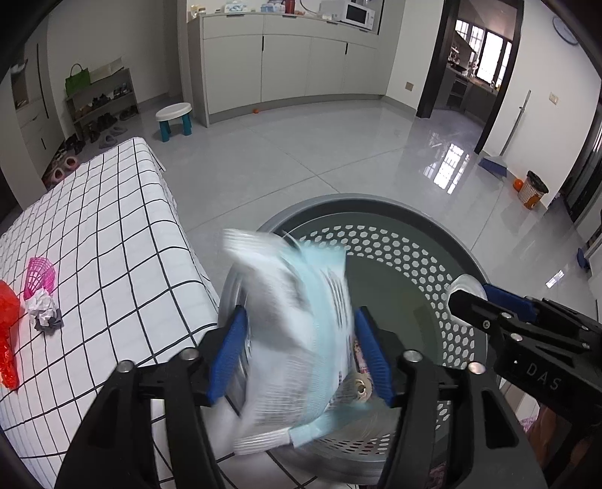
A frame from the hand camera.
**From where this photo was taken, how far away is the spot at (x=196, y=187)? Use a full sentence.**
From where the picture was taken, the spot at (x=196, y=187) is about 37.1 in away.

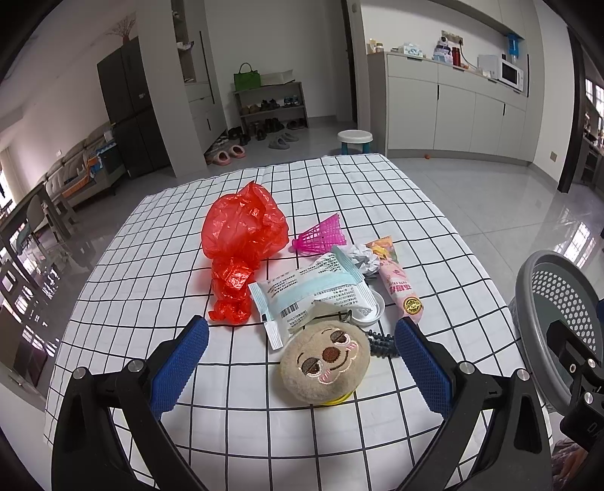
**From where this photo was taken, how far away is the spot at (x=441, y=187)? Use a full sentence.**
From where the picture was taken, the spot at (x=441, y=187) is about 48.4 in away.

